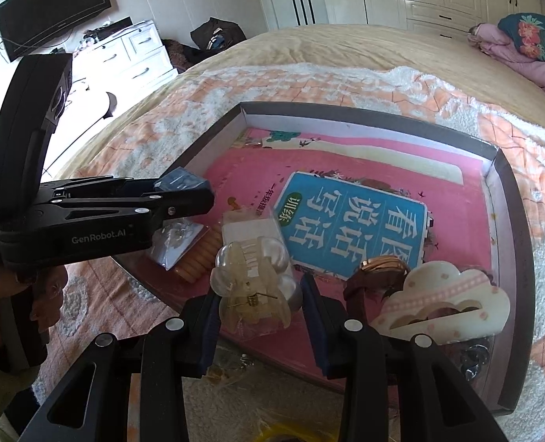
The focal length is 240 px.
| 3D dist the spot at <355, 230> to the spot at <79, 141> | 1314mm |
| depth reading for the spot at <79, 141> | 879mm |
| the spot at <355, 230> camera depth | 168mm |
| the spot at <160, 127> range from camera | 369mm |
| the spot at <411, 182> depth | 188mm |
